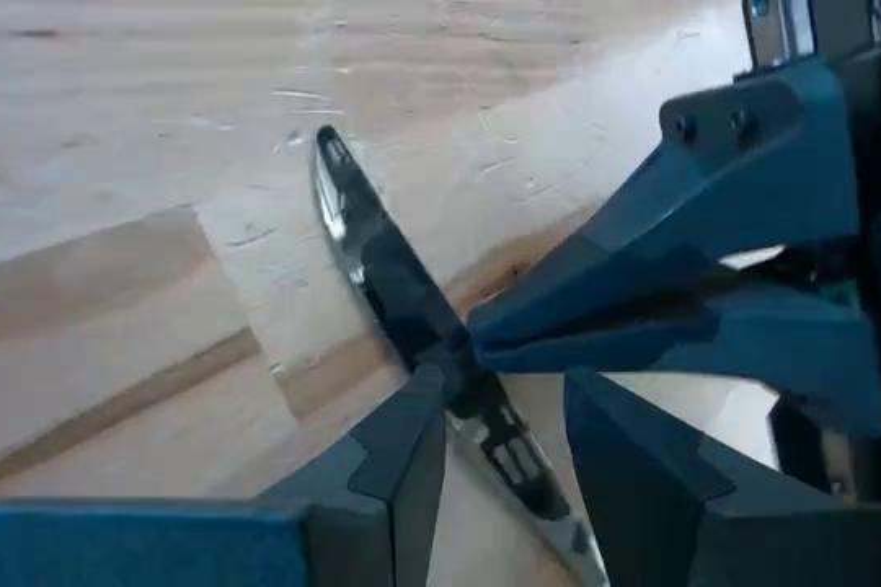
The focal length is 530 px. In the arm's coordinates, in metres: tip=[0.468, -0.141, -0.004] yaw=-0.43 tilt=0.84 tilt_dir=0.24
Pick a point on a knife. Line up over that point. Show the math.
Knife: pixel (421, 325)
Going straight down, the gripper lands at: (502, 390)
Error right in the image ≈ -0.021 m
Error up in the image ≈ 0.012 m
Image right, in the arm's axes = (cos(yaw), sin(yaw)) = (cos(-0.43), sin(-0.43)) = (0.909, -0.417)
Image up, in the arm's axes = (-sin(yaw), cos(yaw)) = (0.417, 0.909)
Move = error right · image right + error up · image up = -0.021 · (0.909, -0.417) + 0.012 · (0.417, 0.909) = (-0.014, 0.020) m
New position = tip + move = (0.468, -0.141) + (-0.014, 0.020) = (0.454, -0.121) m
Length of the move = √((-0.014)² + 0.020²) = 0.024 m
Lined up already (within 0.02 m)? 0.024 ≥ 0.02, so no
